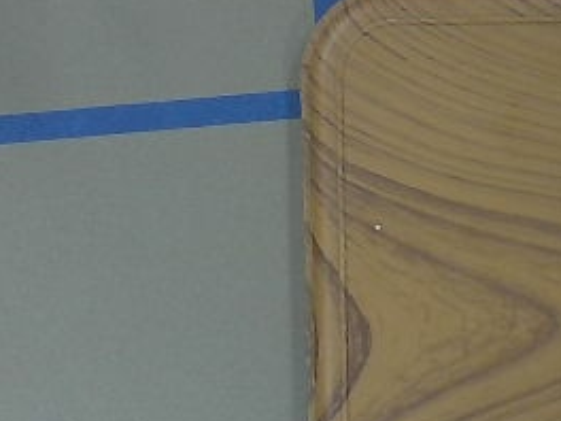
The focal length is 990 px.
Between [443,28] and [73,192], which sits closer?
[443,28]

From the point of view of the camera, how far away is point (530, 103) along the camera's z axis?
323 mm

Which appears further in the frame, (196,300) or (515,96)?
(196,300)

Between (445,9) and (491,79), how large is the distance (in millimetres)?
28

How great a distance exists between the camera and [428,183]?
1.088 ft

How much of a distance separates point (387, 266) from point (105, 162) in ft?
0.346

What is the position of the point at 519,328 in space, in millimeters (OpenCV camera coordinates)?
(81, 40, 334)

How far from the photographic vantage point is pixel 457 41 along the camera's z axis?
1.065 ft

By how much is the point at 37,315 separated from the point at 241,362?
0.074 metres

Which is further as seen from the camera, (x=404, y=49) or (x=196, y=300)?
(x=196, y=300)

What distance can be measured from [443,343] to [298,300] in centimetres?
5.3

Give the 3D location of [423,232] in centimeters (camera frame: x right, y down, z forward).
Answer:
(4.9, 0.8, 33.4)

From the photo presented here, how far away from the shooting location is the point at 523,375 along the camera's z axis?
0.335 meters

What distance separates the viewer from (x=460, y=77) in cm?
32.6

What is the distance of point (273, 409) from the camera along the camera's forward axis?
357 millimetres

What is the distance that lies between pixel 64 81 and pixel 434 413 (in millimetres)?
172

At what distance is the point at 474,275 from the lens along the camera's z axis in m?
0.333

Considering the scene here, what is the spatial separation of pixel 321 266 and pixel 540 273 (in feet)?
0.246

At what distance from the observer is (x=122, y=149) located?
1.163 ft

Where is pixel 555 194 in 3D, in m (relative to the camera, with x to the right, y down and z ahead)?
(0.093, -0.005, 0.326)

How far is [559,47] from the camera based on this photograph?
1.050 feet
